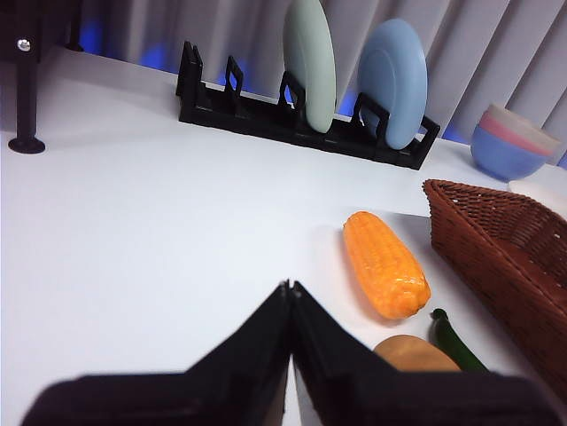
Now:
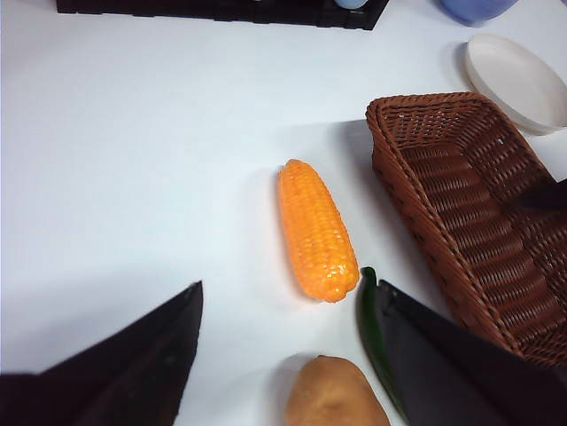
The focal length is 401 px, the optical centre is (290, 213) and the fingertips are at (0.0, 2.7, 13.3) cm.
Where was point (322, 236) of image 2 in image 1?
[390, 249]
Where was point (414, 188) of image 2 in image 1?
[478, 233]
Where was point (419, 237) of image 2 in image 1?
[490, 294]
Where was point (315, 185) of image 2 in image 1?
[380, 221]
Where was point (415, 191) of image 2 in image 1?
[479, 235]
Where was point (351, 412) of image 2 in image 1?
[438, 358]
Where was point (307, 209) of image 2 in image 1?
[373, 233]
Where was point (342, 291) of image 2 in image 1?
[414, 297]
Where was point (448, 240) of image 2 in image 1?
[522, 271]
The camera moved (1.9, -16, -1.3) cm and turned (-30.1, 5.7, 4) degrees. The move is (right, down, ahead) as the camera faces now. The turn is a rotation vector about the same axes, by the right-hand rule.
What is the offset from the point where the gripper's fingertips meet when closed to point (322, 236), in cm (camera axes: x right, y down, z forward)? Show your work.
Match in image 1: (390, 249)
Lens distortion: small
Corrected for the turn = (390, 249) rotated by (30.1, -5.7, -4) degrees = (350, 21)
Parallax in y = 21 - 236 = -215 px
Pixels from centre = 21 - 213 = -192 px
Depth = (focal length * move down - pixels from centre * move ahead) / parallax = (401 * (-16) - (-192) * (-1.3)) / (-215) = (-6416 - 249.6) / (-215) = -6665.6 / (-215) = 31.0 cm
Right of the camera = (x - centre x) * depth / focal length = (322 - 290) * 31.0 / 401 = 2.5 cm
Down from the camera = (y - centre y) * depth / focal length = (236 - 213) * 31.0 / 401 = 1.8 cm
Offset = (right, down, depth) - fingertips = (2.5, 1.8, 31.0) - (0.0, 2.7, 13.3) = (2.5, -0.9, 17.7) cm
Between the fingers? no
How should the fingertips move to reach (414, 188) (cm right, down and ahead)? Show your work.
Match in image 1: (478, 233)
Lens distortion: small
Corrected for the turn = (478, 233) rotated by (30.1, -5.7, -4) degrees = (444, -3)
Parallax in y = -3 - 188 = -191 px
Pixels from centre = -3 - 213 = -216 px
Depth = (focal length * move down - pixels from centre * move ahead) / parallax = (401 * (-16) - (-216) * (-1.3)) / (-191) = (-6416 - 280.8) / (-191) = -6696.8 / (-191) = 35.1 cm
Right of the camera = (x - centre x) * depth / focal length = (414 - 290) * 35.1 / 401 = 10.9 cm
Down from the camera = (y - centre y) * depth / focal length = (188 - 213) * 35.1 / 401 = -2.2 cm
Offset = (right, down, depth) - fingertips = (10.9, -2.2, 35.1) - (0.0, 2.7, 13.3) = (10.9, -4.9, 21.8) cm
Between the fingers? no
